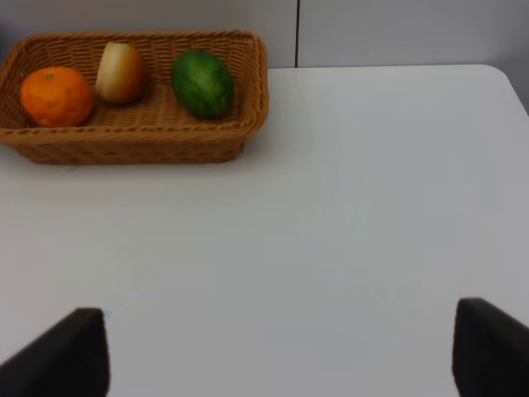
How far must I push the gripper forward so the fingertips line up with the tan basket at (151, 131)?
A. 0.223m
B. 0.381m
B

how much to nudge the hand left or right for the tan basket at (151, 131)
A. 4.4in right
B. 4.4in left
B

